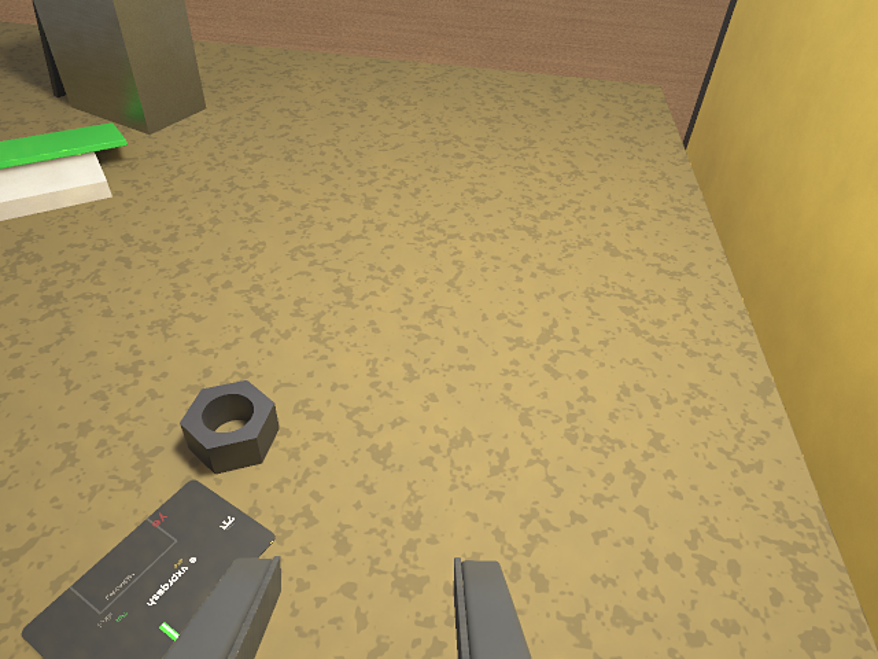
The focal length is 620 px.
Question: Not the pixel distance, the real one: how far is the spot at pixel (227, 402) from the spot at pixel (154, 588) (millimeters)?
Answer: 91 mm

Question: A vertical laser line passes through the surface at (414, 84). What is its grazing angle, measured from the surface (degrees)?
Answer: 90°

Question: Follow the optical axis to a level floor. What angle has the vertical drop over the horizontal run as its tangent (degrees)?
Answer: 42°

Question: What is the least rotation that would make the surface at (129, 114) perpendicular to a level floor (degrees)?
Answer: 0°

